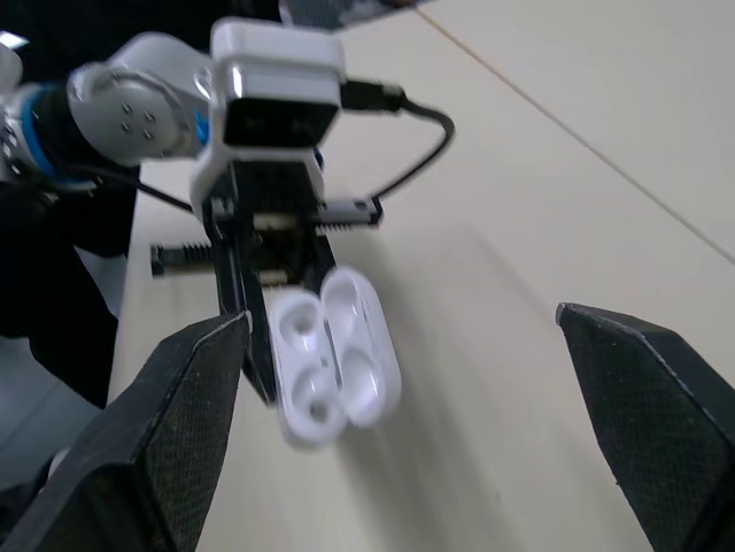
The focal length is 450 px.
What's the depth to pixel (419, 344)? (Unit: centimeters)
The camera is 26.6 centimeters from pixel (419, 344).
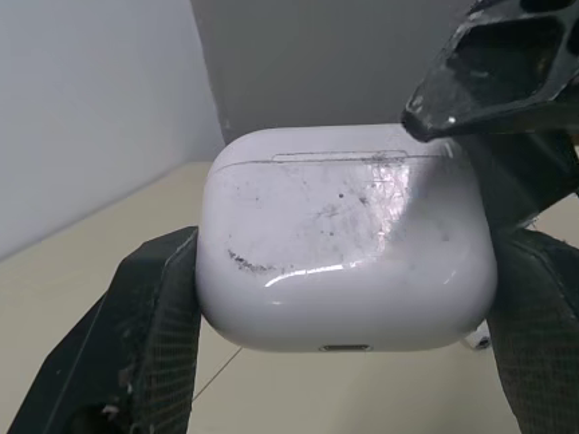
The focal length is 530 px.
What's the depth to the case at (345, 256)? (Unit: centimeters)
The camera is 8.4 centimeters from the case at (345, 256).
